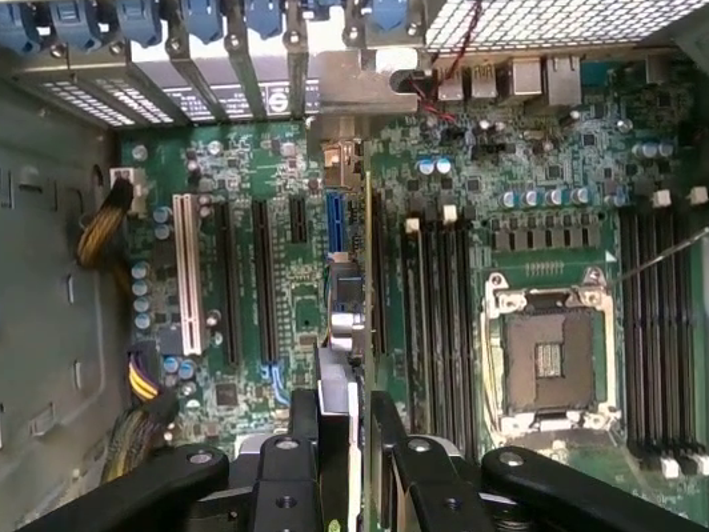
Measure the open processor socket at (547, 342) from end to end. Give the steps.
Actual size ≈ 8.0 cm
Endpoints: (544, 288), (553, 431)
Size in pixels = √((553 - 544)² + (431 - 288)²) = 143 px
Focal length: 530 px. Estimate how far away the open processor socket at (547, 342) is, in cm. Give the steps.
Depth = focal length · actual size / size in pixels = 530 · 8.0 / 143 = 29.7 cm
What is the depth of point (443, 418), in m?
0.293
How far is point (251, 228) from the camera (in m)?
0.290
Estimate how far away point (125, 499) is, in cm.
8.6
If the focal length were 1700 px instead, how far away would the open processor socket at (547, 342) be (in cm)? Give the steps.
Depth = focal length · actual size / size in pixels = 1700 · 8.0 / 143 = 95.1 cm
